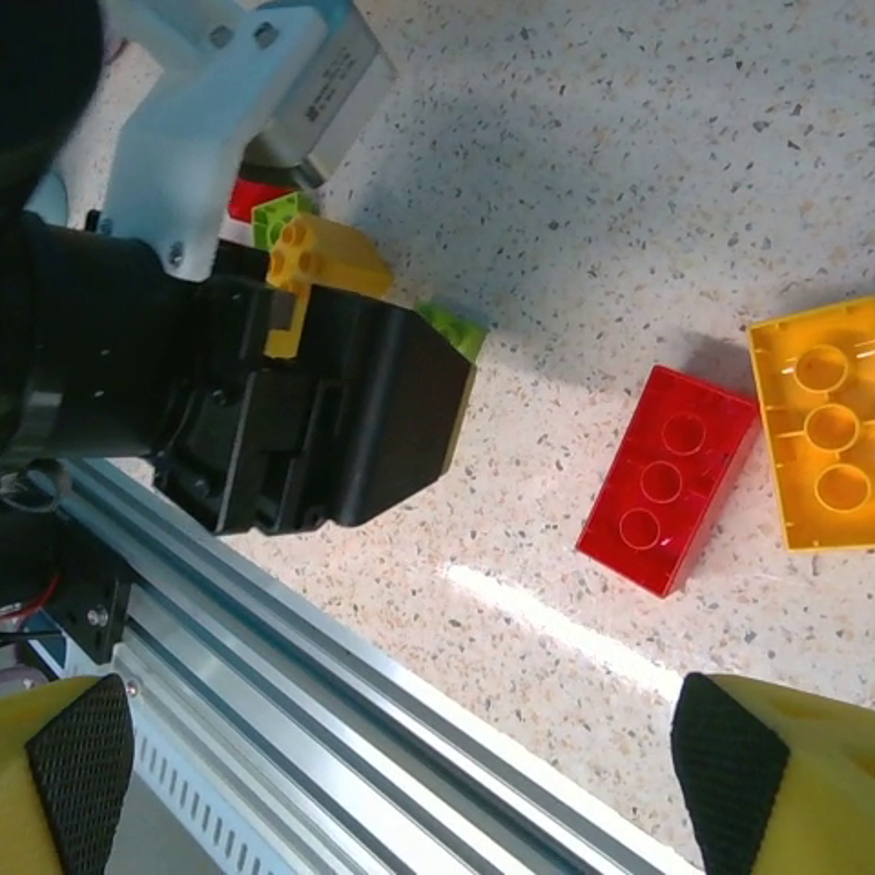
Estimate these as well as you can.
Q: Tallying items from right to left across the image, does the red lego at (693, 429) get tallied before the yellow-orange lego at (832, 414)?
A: no
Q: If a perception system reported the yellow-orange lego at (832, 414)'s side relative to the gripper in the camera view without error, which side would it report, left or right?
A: right
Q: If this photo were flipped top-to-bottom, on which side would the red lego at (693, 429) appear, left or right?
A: right
